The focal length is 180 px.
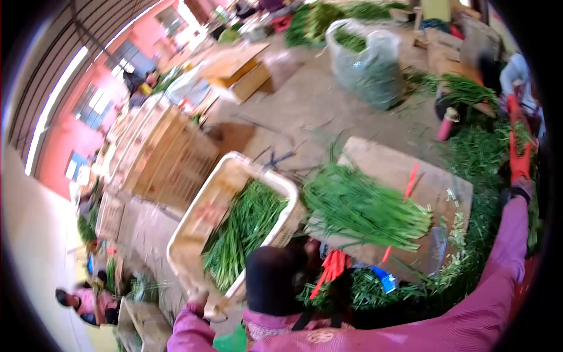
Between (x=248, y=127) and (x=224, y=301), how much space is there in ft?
4.29

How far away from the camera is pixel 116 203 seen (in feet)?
6.47

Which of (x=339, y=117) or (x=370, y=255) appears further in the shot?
(x=339, y=117)

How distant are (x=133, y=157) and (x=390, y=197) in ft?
4.29

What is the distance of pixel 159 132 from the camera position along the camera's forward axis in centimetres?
97.7

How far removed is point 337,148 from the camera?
1046 millimetres

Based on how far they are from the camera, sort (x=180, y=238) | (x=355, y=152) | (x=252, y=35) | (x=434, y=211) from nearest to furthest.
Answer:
(x=434, y=211) < (x=355, y=152) < (x=180, y=238) < (x=252, y=35)

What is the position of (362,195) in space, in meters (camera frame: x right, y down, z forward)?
(0.280, 0.058, 0.537)

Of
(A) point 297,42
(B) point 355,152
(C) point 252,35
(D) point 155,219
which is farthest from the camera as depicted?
(C) point 252,35

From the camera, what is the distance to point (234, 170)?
0.93 meters

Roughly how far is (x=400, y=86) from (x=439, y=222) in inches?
36.91

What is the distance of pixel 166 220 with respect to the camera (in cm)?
150.0

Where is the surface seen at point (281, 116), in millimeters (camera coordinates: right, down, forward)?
(39, -496, 1394)

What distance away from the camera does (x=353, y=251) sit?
528 millimetres

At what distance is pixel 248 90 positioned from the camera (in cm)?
161.2

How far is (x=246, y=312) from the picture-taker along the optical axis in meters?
0.42

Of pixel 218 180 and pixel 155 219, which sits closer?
pixel 218 180

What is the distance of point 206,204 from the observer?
2.989 ft

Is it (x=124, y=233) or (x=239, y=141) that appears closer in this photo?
(x=239, y=141)

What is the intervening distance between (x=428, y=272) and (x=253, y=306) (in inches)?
22.84

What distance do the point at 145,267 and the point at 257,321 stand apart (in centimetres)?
166.8

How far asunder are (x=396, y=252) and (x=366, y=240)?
4.81 inches

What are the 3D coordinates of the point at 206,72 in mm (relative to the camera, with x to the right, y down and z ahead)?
(-688, -1034, 1449)
